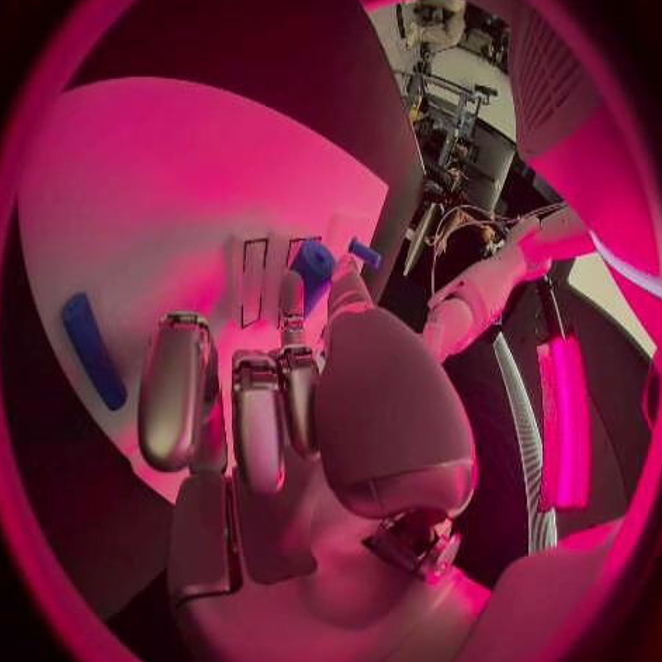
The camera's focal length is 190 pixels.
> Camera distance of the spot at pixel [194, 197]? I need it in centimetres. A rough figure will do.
approximately 7 cm
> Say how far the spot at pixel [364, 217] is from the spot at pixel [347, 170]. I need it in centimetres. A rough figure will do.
approximately 9 cm
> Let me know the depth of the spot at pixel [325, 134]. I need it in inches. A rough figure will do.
approximately 5 in
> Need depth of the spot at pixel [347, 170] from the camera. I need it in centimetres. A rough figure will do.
approximately 17 cm
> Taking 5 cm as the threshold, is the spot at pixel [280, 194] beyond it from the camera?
yes
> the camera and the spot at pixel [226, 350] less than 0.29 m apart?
yes
